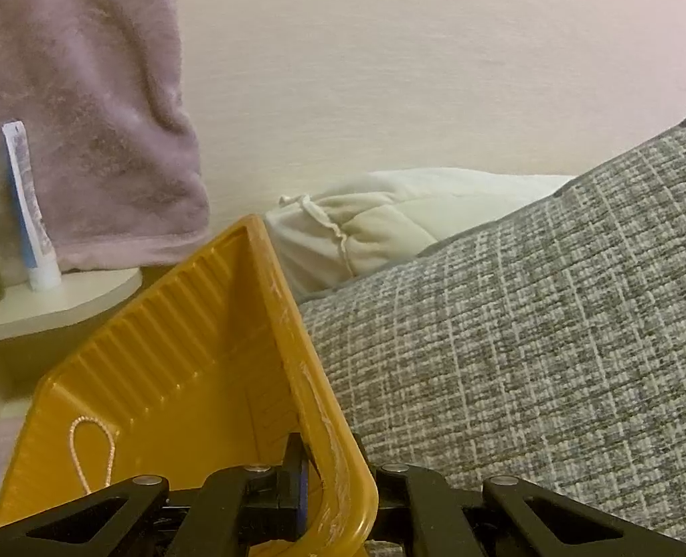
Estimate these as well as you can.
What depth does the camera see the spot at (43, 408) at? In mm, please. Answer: 294 millimetres
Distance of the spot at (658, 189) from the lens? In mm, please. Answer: 214 millimetres
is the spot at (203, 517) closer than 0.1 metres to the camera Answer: yes
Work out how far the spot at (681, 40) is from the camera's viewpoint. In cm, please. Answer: 56.4 centimetres
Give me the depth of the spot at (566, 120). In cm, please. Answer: 55.0 centimetres
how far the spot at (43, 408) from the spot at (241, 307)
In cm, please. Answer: 16.3 centimetres
